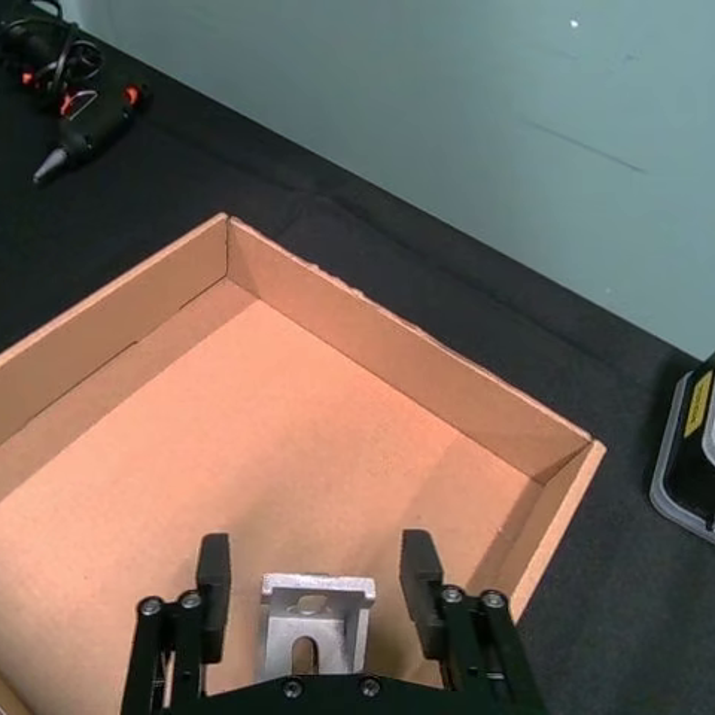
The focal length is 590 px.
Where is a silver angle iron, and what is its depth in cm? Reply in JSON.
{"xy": [316, 633], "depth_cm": 20.2}
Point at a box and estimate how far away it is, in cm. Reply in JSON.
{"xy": [393, 350], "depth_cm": 27.1}
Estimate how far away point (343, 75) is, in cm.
67.0
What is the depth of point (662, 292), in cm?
56.8
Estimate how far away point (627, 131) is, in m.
0.509
